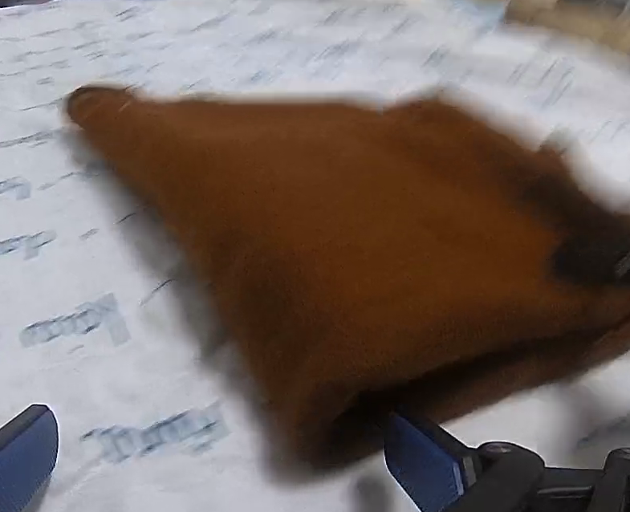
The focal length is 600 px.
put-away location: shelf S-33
Q1. Which would the camera see as farther away: the point at (358,250) or the spot at (241,487)?
A1. point at (358,250)

Q2. Could you tell me how far apart the point at (358,250) and the spot at (84,237) really are in meters? Just the number.
A2. 0.131

Q3. camera to the spot at (341,335) longer than camera to the spot at (99,19)? Yes or no?
A3. no

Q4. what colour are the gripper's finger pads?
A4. they're dark blue.

Q5. The spot at (589,363) and the spot at (84,237): which of them is farther from the lens?
A5. spot at (84,237)

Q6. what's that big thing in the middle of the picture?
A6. a piece of folded brown fabric

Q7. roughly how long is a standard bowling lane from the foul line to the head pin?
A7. it's about 60 feet, or a bit over 18 metres.

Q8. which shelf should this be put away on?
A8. shelf S-33

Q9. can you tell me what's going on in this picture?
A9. a blurry piece of brown fabric is lying on a white surface with faded printed lettering, with parts of a gripper showing at the bottom.

